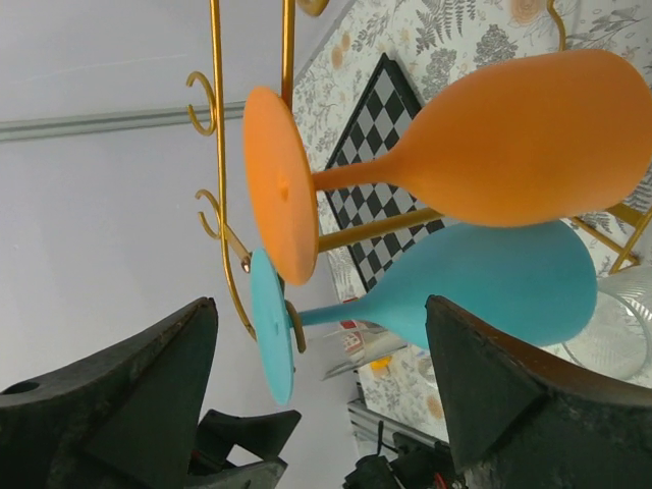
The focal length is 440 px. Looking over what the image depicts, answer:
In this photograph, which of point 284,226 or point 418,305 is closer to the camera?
point 284,226

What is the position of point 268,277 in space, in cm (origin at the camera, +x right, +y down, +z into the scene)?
(-2.6, 1.5, 19.6)

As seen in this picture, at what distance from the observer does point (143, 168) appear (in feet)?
3.047

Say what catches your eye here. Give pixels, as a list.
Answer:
- teal glass [478, 280]

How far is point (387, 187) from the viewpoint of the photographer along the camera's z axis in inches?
26.10

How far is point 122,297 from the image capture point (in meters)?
0.884

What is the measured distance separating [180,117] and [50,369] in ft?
1.866

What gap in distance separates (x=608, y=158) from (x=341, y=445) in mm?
989

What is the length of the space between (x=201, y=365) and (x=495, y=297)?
5.76 inches

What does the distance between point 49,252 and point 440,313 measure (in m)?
0.912

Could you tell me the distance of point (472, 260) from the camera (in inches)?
8.58

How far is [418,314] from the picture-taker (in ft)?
0.718

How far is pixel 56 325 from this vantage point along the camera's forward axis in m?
0.834

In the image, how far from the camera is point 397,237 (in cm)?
66.7

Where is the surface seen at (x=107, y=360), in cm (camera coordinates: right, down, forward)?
(-4.5, 2.4, 9.0)

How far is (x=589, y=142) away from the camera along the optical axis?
7.21 inches

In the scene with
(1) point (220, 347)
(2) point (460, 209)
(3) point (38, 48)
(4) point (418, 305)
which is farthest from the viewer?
(1) point (220, 347)

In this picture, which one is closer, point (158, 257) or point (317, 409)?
point (158, 257)
